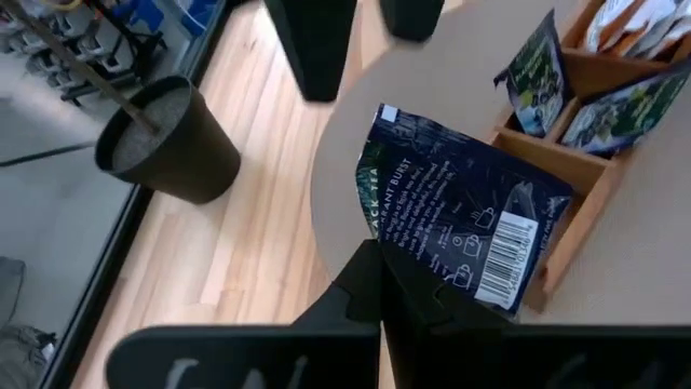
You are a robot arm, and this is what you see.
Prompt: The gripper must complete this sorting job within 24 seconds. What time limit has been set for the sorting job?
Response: The time limit is 24 seconds.

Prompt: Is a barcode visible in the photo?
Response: Yes, one is visible.

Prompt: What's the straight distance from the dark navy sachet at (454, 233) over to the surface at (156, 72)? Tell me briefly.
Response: Roughly 3153 mm.

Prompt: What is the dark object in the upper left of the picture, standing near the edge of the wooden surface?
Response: It is a dark plant pot with a thin stem rising from it.

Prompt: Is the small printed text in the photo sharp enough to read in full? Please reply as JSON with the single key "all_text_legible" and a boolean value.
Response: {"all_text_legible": false}

